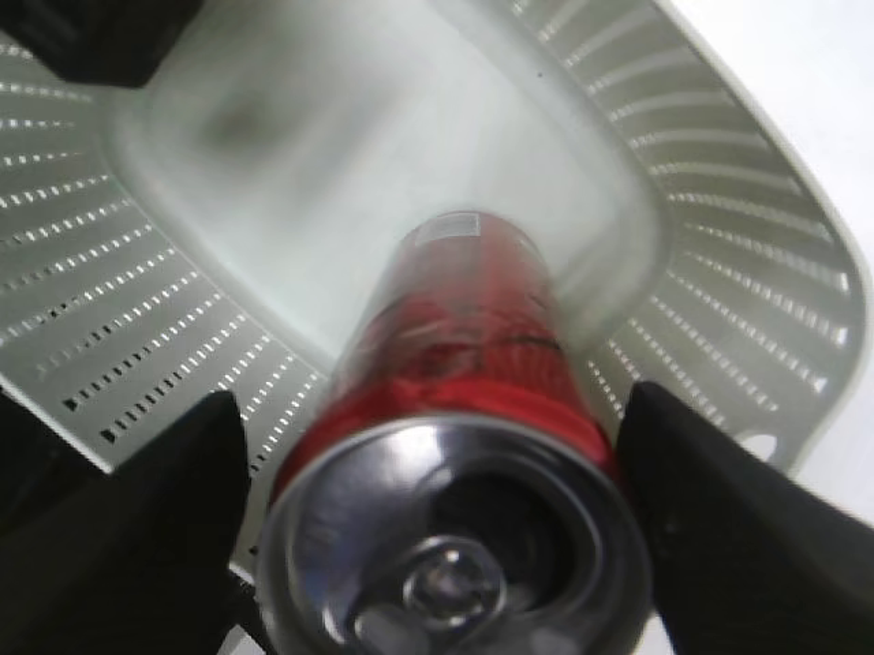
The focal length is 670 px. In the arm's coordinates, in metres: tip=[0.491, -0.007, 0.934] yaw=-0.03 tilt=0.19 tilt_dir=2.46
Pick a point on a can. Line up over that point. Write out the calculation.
Can: at (404, 524)
Spot straight below the gripper: (433, 443)
Offset right in the picture ≈ 0.001 m
Offset up in the picture ≈ 0.007 m (measured parallel to the ground, though from here the point appears below the landing spot)
Picture right, in the arm's axes = (cos(yaw), sin(yaw)) = (cos(-0.03), sin(-0.03)) = (1.000, -0.030)
Picture up, in the arm's axes = (-sin(yaw), cos(yaw)) = (0.030, 1.000)
Move = offset right * picture right + offset up * picture up = 0.001 * (1.000, -0.030) + 0.007 * (0.030, 1.000) = (0.001, 0.007) m
Target = tip + move = (0.491, -0.007) + (0.001, 0.007) = (0.492, 0.000) m
Length of the move = sqrt(0.001^2 + 0.007^2) = 0.007 m
Lined up before moving (within 0.02 m)? 0.007 < 0.02, so yes
